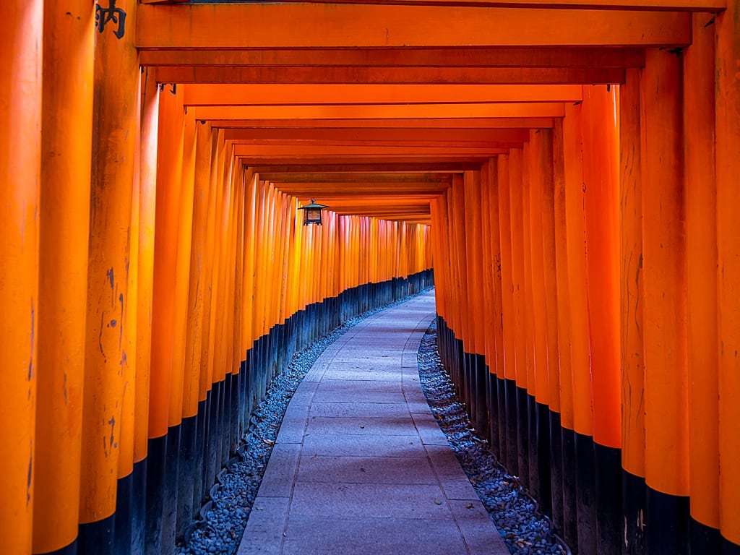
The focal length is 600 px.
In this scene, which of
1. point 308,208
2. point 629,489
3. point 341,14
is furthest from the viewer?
point 308,208

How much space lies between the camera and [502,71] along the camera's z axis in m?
3.46

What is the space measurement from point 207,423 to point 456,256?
5.28 meters

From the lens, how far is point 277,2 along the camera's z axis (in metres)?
2.74

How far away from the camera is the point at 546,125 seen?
4688 mm

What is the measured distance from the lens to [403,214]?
60.7ft

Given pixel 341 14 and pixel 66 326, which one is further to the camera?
pixel 341 14

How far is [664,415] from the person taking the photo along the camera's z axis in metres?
2.91

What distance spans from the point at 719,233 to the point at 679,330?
61 cm

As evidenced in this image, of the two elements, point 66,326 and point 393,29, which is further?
point 393,29

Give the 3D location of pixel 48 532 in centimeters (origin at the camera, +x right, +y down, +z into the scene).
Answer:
(-119, 95, 222)

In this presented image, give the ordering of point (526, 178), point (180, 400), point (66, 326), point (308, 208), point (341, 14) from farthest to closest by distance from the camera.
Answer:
point (308, 208), point (526, 178), point (180, 400), point (341, 14), point (66, 326)

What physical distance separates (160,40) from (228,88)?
1.32 meters

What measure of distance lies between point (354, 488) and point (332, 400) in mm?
3488

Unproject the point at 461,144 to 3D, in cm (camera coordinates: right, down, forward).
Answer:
(88, -128, 579)

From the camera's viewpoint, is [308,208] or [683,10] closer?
[683,10]

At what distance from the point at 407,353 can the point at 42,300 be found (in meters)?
11.7

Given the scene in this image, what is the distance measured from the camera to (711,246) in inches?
102

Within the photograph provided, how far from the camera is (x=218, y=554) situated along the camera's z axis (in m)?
4.44

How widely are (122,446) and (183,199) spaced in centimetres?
178

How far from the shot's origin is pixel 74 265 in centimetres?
231

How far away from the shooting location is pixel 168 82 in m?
3.50

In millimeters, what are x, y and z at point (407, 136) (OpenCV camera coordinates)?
(344, -1281, 5430)
